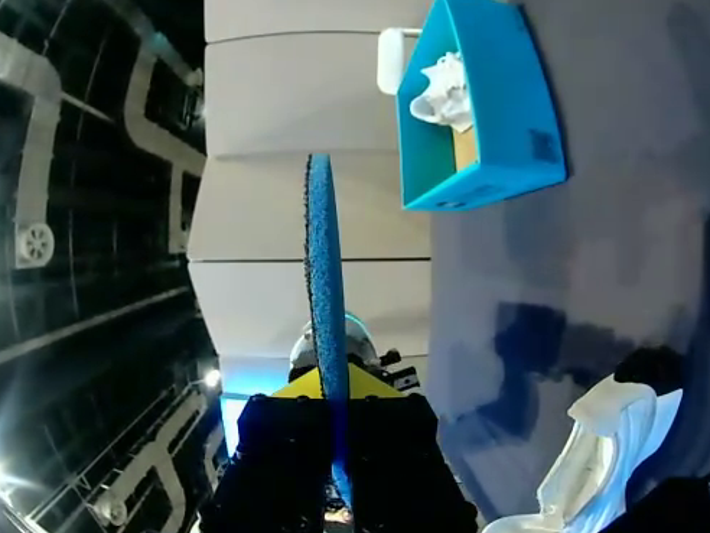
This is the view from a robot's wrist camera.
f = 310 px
Prompt: Guess how far the point at (374,75) is from the lens. Use feet. Answer in JSON.
Response: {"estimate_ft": 5.4}

Prompt: Guess how far the point at (189,442) is from the lens. Use feet. Answer in JSON.
Response: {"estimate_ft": 14.3}

Prompt: Guess how far the point at (547,413) is from the lens. Use feet. Answer in JSON.
Response: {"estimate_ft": 1.1}

Prompt: Guess how far the point at (368,181) is from the lens. Use feet. Answer in JSON.
Response: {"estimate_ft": 5.8}

Prompt: Guess how far the point at (163,250) is from the lens. Use feet. Answer in JSON.
Response: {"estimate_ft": 13.9}

Prompt: Guess how far the point at (176,81) is from the lens. Use feet. Answer in JSON.
Response: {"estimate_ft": 12.5}

